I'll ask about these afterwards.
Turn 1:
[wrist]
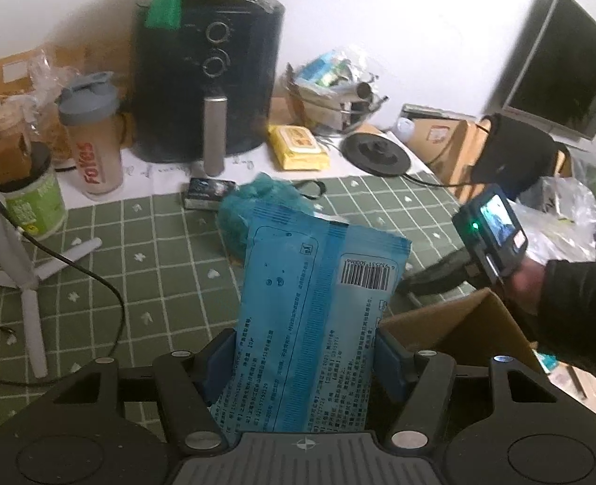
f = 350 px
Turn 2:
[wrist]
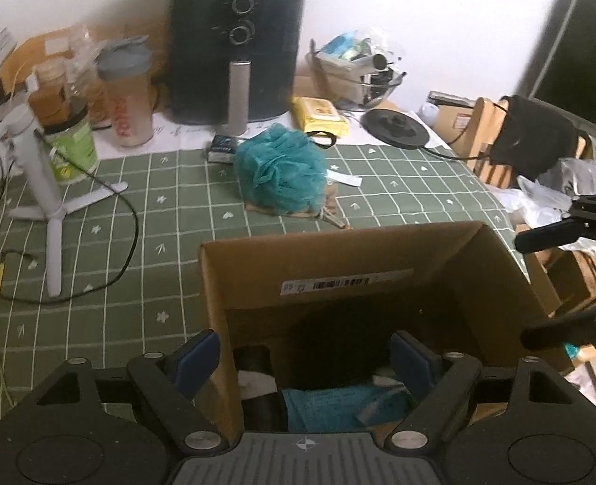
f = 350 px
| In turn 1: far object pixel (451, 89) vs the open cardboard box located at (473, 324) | pixel (451, 89) |
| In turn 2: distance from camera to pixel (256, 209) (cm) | 49.6 |
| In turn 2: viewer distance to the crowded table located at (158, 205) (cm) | 47.7 |
